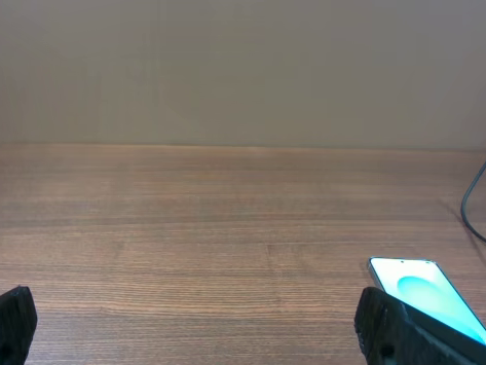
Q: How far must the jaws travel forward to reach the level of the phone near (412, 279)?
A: About 18.4cm
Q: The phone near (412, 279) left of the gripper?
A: No
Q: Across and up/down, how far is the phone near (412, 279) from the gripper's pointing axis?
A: 21.2cm right / 15.6cm down
